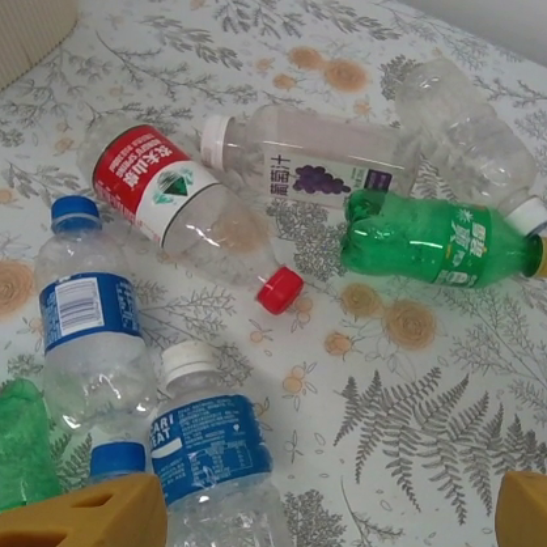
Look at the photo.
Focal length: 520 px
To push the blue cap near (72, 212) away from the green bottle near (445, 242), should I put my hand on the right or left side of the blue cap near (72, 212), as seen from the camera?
right
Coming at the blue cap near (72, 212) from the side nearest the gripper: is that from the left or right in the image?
right
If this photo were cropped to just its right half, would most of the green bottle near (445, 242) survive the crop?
yes
